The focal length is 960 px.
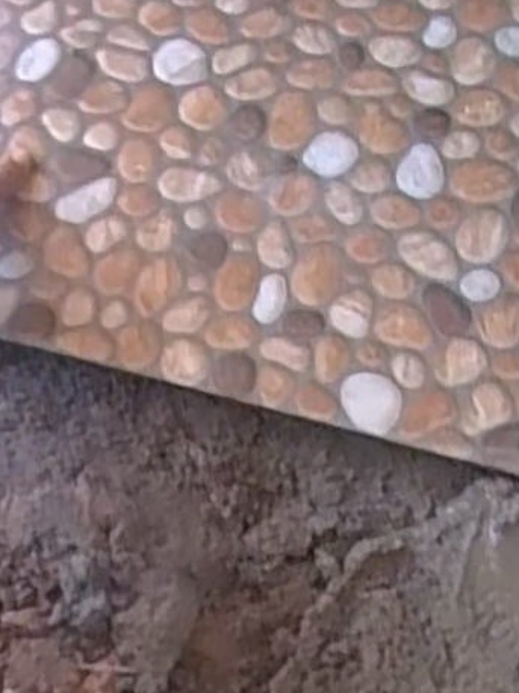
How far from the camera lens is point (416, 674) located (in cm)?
47.6

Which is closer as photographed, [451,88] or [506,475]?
[506,475]

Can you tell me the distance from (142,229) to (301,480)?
6.45 inches

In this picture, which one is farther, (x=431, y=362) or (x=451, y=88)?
(x=451, y=88)

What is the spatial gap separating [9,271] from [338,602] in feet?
0.83

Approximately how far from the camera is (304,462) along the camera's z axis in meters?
0.52

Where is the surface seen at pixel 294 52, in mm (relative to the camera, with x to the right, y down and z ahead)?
(21, -177, 569)

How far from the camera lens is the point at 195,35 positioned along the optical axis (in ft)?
1.89

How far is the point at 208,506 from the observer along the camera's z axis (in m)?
0.52

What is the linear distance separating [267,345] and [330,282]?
0.05m

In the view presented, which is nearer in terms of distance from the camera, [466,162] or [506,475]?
[506,475]

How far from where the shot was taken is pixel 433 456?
50.5 cm

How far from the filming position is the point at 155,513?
515 mm

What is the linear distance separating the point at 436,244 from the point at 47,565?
267 mm

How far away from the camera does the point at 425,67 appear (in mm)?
560

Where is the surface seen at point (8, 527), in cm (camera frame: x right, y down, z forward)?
(-13.0, 9.4, 52.9)

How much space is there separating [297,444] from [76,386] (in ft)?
0.41

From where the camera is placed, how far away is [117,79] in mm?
571

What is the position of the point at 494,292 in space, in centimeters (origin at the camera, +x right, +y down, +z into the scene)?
(12.8, -3.0, 51.6)

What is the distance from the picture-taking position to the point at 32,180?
555 millimetres

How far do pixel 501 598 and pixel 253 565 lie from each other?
127mm
